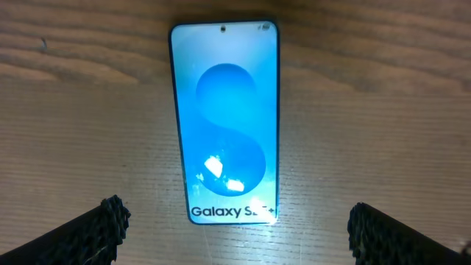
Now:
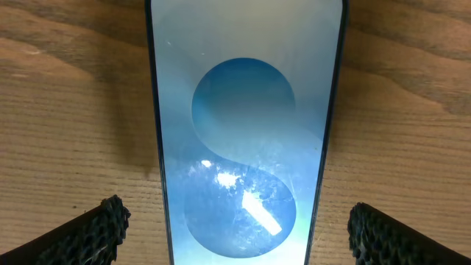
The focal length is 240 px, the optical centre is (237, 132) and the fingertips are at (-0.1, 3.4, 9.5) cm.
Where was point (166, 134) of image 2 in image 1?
[181, 111]
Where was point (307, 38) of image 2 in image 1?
[258, 50]
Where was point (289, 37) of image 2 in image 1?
[248, 50]
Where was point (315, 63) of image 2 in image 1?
[265, 64]
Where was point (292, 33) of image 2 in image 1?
[250, 47]
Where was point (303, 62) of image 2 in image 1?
[258, 63]
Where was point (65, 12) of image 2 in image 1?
[123, 45]
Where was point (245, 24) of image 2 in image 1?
[223, 44]
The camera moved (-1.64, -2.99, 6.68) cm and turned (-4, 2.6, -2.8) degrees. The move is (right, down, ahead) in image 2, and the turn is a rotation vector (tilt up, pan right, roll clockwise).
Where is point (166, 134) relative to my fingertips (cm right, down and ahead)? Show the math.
In image 1: (181, 111)
Lens distortion: small
Corrected for the turn = (181, 111) rotated by (4, -2.6, 2.8) degrees = (170, 91)
Shift in y = 91 − 134 = -43 px
Pixels from centre = 91 − 132 = -41 px
Depth = (focal length × move down − pixels from centre × move ahead) / shift = (240 × (-2.99) − (-41) × 6.68) / (-43) = (-717.6 − (-273.88)) / (-43) = -443.72 / (-43) = 10.3 cm
Right of the camera = (x − centre x) × depth / focal length = (166 − 237) × 10.3 / 240 = -3.0 cm
Down from the camera = (y − centre y) × depth / focal length = (134 − 132) × 10.3 / 240 = 0.1 cm
From the fingertips = (right, down, depth) − fingertips = (-3.0, 0.1, 10.3) − (-0.1, 3.4, 9.5) = (-2.9, -3.3, 0.8) cm
If I closed now, would that point be between the fingertips? no
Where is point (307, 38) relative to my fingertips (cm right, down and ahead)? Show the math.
In image 1: (258, 50)
Lens distortion: small
Corrected for the turn = (258, 50) rotated by (4, -2.6, 2.8) degrees = (252, 32)
Shift in x = 252 − 307 = -55 px
Pixels from centre = 252 − 237 = 15 px
Depth = (focal length × move right − pixels from centre × move ahead) / shift = (240 × (-1.64) − 15 × 6.68) / (-55) = (-393.6 − 100.2) / (-55) = -493.8 / (-55) = 9.0 cm
Right of the camera = (x − centre x) × depth / focal length = (307 − 237) × 9.0 / 240 = 2.6 cm
Down from the camera = (y − centre y) × depth / focal length = (38 − 132) × 9.0 / 240 = -3.5 cm
From the fingertips = (right, down, depth) − fingertips = (2.6, -3.5, 9.0) − (-0.1, 3.4, 9.5) = (2.7, -6.9, -0.5) cm
If I closed now, would that point be between the fingertips? no
